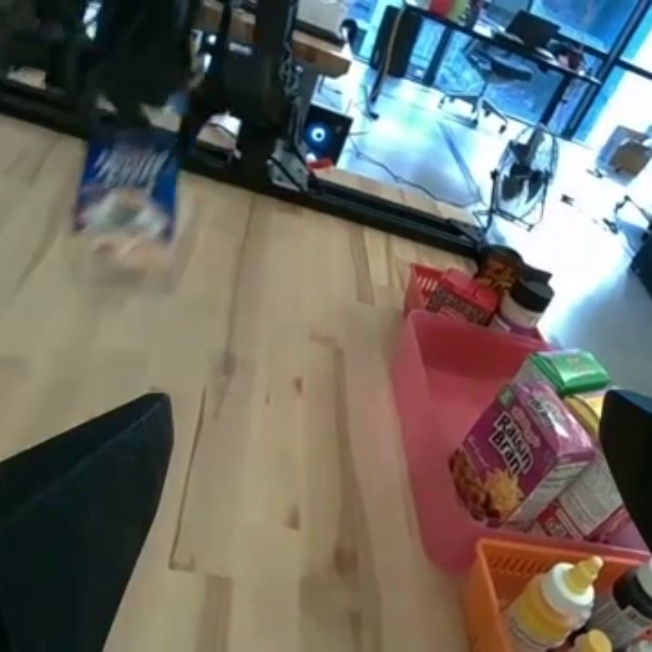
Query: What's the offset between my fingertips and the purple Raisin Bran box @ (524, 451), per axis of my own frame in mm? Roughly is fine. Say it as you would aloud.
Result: Right by one hundred twenty-one millimetres, down by one hundred eighty-seven millimetres, forward by two hundred seventy-seven millimetres.
